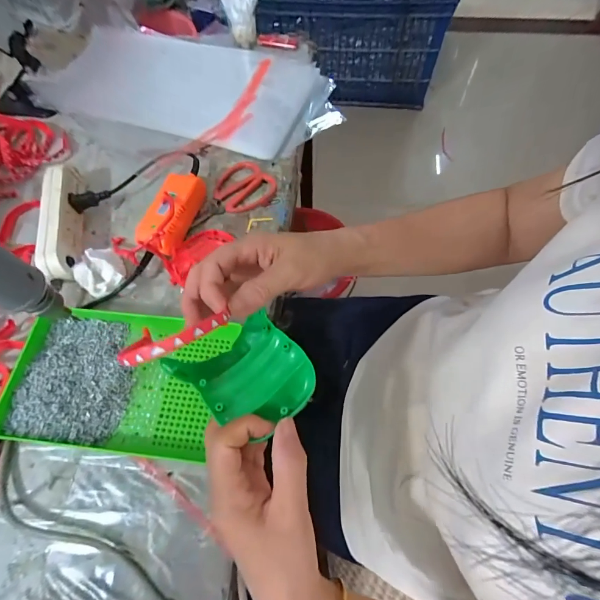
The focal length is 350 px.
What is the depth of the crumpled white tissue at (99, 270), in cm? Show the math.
Edge pixels: (84, 251), (119, 285)
Real size ~ 6.3 cm
Apparent size = sqrt((119 - 84)**2 + (285 - 251)**2) = 49 px
Distance = focal length * real size / apparent size = 350 * 6.3 / 49 = 45.0 cm
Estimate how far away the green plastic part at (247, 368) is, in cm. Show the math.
Edge pixels: (161, 359), (315, 385)
Real size ~ 12.6 cm
Apparent size = sqrt((315 - 161)**2 + (385 - 359)**2) = 156 px
Distance = focal length * real size / apparent size = 350 * 12.6 / 156 = 28.3 cm
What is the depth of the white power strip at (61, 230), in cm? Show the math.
Edge pixels: (66, 164), (53, 280)
Real size ~ 16.1 cm
Apparent size = sqrt((66 - 53)**2 + (280 - 164)**2) = 117 px
Distance = focal length * real size / apparent size = 350 * 16.1 / 117 = 48.2 cm
